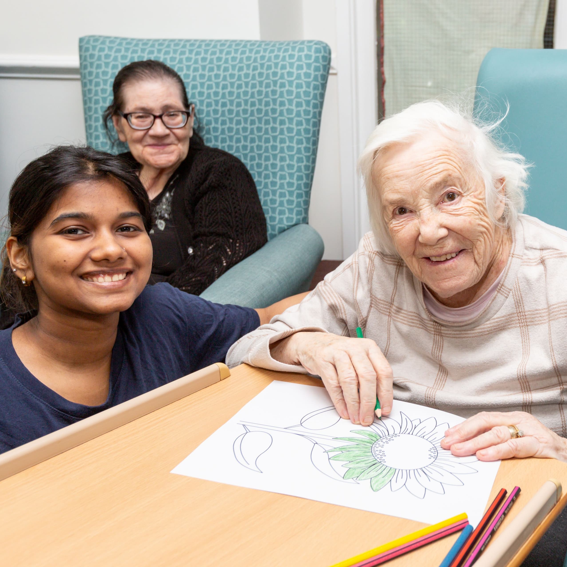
Longest side of the eyeglasses seen at (151, 118) — how long? [cm] Reply in plain English.

Looks like 11.6 centimetres.

Which is farther away in this picture, the woman wearing eyeglasses seen at (183, 179) or the colored pencil seen at (376, 395)? Reply in plain English.

The woman wearing eyeglasses is the farther one.

Find the depth of the eyeglasses seen at (151, 118). [cm] Reply in plain English.

Estimated at 179.3 centimetres.

